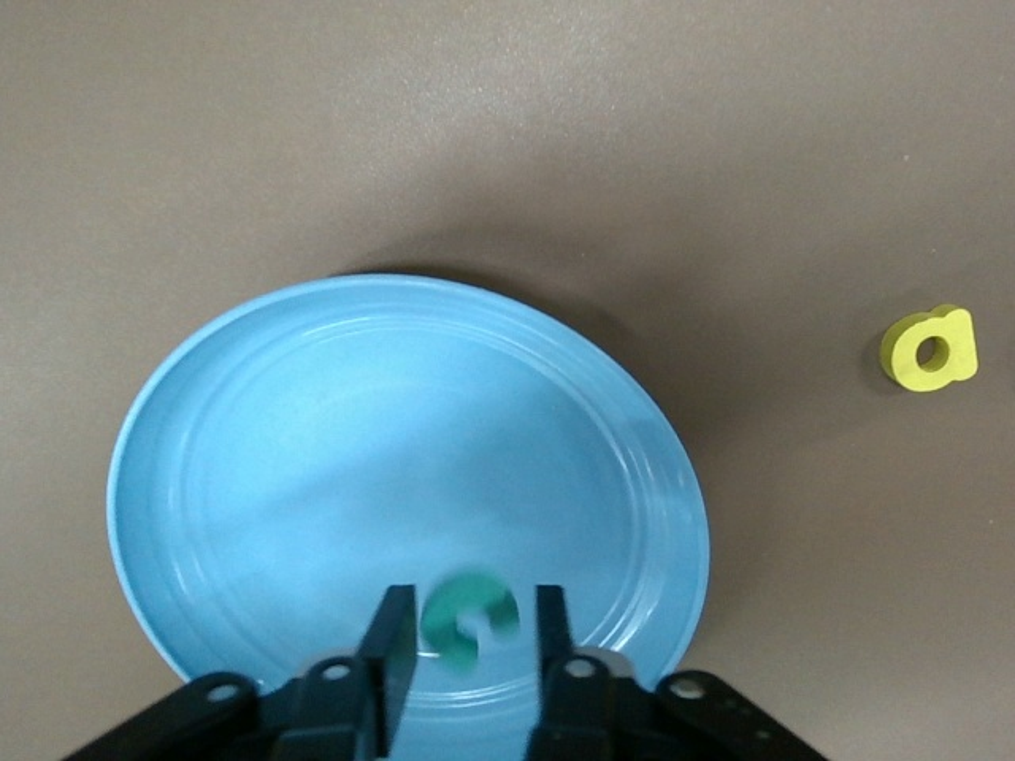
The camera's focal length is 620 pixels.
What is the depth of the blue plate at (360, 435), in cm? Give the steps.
True size ≈ 19.1 cm
Edges: (132, 406), (695, 622)
Size in the image = sqrt((695 - 132)^2 + (622 - 406)^2) = 603 px
Distance from the camera = focal length * true size / size in the image = 620 * 19.1 / 603 = 19.6 cm
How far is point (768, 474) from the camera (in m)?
0.212
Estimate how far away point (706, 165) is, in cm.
17.9
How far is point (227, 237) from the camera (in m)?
0.190
